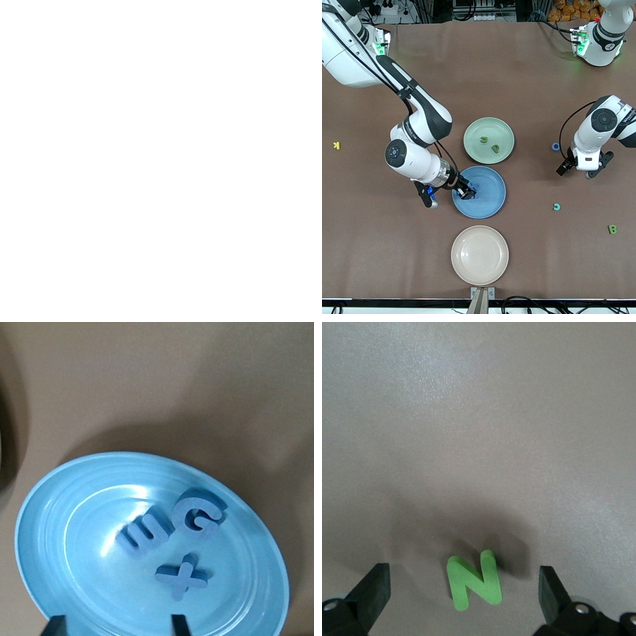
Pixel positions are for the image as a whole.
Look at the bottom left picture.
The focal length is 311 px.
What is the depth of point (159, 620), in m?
0.26
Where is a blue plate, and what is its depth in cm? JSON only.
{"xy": [45, 562], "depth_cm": 25.8}
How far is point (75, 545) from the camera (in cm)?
25.0
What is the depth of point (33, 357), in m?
0.19
